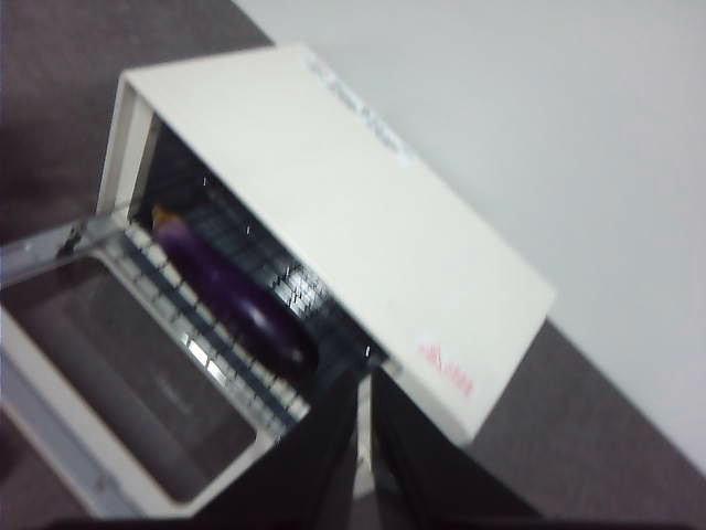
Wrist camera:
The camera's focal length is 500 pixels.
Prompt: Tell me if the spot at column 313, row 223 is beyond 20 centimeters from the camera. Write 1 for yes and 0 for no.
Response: 1

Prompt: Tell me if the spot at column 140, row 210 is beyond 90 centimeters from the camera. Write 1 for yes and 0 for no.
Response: 0

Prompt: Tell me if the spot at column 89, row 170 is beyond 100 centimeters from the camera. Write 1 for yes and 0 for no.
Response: 0

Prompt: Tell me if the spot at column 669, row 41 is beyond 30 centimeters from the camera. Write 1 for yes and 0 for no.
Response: 1

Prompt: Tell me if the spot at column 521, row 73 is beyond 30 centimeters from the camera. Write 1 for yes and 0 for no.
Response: 1

